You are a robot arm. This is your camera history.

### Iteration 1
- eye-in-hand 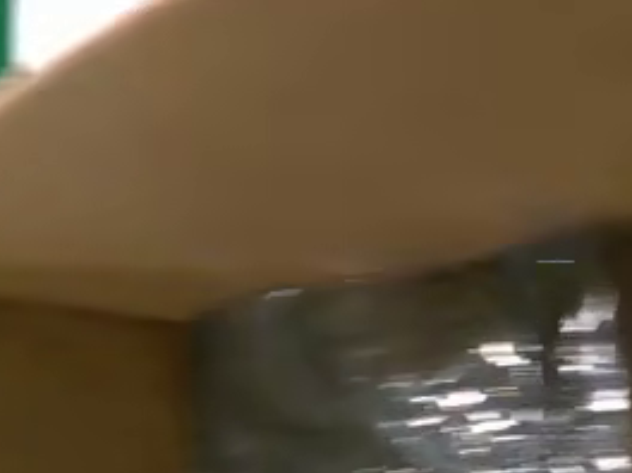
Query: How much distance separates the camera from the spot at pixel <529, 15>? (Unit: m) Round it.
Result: 0.14 m
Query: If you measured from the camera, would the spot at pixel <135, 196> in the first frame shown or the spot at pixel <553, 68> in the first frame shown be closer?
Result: the spot at pixel <553, 68> in the first frame shown

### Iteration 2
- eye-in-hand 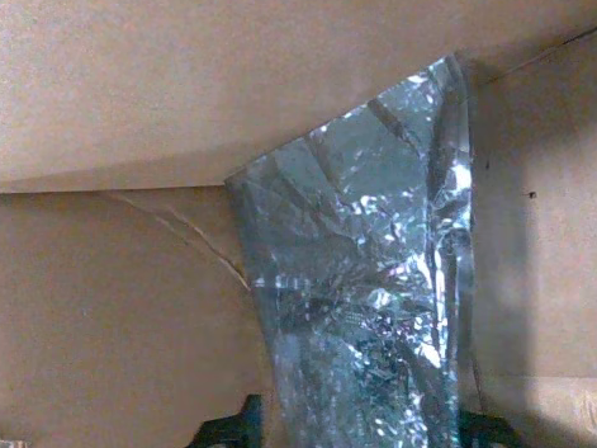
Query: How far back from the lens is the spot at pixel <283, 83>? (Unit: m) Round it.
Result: 0.16 m
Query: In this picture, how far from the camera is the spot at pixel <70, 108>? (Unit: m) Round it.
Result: 0.15 m
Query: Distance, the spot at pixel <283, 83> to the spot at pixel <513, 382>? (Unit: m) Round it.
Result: 0.14 m

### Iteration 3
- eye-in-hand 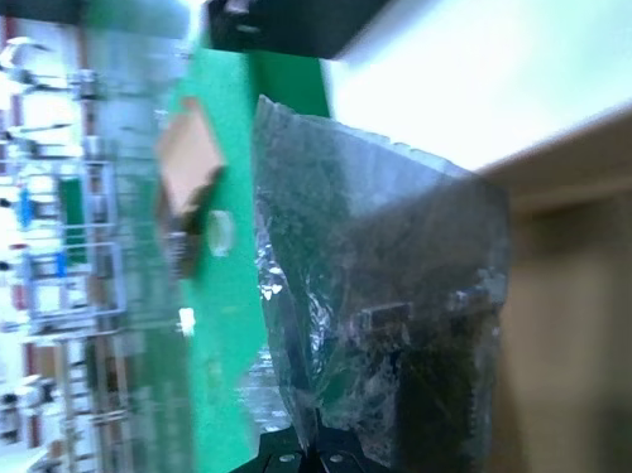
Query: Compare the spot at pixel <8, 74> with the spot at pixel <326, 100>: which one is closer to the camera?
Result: the spot at pixel <326, 100>
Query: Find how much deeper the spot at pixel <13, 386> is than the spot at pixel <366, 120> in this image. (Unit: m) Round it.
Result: 5.65 m
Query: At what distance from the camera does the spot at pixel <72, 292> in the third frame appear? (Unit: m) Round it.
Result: 5.90 m
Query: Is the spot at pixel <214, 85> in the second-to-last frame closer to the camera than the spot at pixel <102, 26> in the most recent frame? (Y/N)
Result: Y
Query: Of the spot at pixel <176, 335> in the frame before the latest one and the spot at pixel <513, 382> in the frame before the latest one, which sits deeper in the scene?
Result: the spot at pixel <176, 335> in the frame before the latest one
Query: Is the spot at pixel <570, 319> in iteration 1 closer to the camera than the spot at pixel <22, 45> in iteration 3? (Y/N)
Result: Y
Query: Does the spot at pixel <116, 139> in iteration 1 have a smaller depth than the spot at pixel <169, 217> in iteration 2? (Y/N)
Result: Y
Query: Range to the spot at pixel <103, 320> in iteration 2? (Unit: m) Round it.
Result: 0.23 m
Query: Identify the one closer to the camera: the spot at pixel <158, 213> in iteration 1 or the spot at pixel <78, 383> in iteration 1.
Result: the spot at pixel <158, 213> in iteration 1
